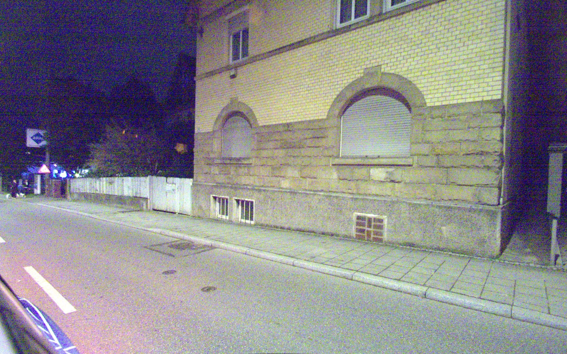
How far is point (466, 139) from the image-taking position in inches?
208

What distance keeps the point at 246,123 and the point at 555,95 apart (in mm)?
18105

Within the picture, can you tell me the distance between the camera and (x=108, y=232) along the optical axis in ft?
28.1

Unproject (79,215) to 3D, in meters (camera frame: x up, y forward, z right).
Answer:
(-1.70, 12.91, -8.76)

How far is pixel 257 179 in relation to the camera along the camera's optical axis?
877 cm

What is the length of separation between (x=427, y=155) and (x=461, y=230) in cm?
146

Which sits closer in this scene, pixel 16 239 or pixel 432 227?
pixel 432 227

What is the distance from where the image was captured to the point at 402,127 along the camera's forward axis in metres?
6.17

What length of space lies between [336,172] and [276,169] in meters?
1.85

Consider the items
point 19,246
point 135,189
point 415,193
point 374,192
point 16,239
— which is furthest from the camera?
point 135,189

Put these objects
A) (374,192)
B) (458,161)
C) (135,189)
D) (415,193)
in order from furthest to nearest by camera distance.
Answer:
1. (135,189)
2. (374,192)
3. (415,193)
4. (458,161)

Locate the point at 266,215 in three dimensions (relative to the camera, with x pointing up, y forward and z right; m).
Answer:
(-1.09, 8.40, -0.35)

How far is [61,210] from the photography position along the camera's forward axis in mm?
15019

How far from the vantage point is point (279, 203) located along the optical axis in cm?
808

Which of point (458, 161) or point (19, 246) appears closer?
point (458, 161)

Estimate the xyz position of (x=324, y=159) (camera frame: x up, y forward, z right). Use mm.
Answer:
(399, 7207, 1108)

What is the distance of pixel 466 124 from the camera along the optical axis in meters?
5.24

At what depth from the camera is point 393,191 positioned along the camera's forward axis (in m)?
6.08

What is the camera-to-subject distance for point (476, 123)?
203 inches

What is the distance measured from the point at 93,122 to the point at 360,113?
1158 inches

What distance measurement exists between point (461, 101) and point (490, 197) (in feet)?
5.61

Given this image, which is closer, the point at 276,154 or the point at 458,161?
the point at 458,161

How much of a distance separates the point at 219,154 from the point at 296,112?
352 cm
